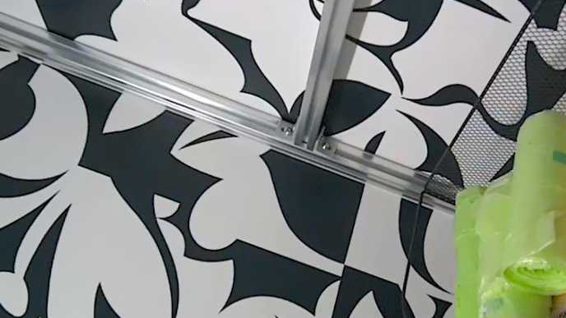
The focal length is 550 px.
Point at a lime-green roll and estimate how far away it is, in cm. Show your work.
Position in the image: (545, 197)
Opposite edges: (544, 112), (544, 294)
Apparent span = 294 - 112 = 182 px
Real span: about 13.7 cm
Distance from the camera = focal length * real span / apparent span = 550 * 13.7 / 182 = 41.4 cm
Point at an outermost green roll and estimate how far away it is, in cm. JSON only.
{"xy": [512, 310], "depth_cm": 40.3}
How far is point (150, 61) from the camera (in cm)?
78.4
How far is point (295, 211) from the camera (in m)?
0.80
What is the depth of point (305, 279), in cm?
76.2
